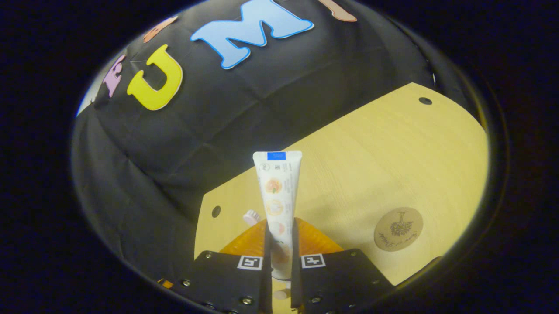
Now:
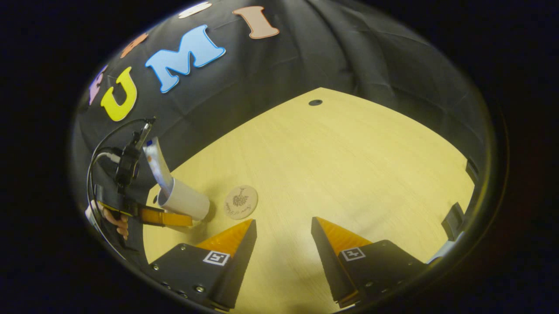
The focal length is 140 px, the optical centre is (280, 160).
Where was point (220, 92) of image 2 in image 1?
[315, 72]
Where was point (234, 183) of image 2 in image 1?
[381, 201]
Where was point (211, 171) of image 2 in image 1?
[329, 181]
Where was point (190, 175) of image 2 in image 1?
hidden
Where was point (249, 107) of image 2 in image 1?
[349, 95]
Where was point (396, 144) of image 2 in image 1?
out of view
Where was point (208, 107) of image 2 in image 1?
[299, 90]
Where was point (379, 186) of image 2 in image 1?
out of view
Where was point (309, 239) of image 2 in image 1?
out of view
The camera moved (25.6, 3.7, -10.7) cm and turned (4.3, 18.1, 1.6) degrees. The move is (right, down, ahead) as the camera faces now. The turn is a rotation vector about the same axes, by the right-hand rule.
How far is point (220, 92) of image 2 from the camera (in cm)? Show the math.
In image 1: (315, 72)
Lens distortion: too large to triangulate
Depth by eye ≈ 52.5 cm
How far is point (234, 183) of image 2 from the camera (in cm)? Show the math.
In image 1: (381, 201)
Lens distortion: too large to triangulate
Depth by eye ≈ 35.5 cm
